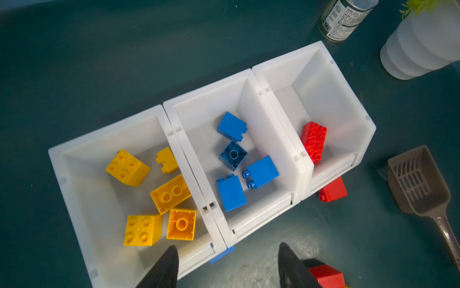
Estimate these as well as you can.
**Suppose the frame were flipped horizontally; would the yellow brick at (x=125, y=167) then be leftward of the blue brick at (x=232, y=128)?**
No.

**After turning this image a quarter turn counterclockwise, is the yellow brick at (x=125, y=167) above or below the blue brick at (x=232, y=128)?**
Below.

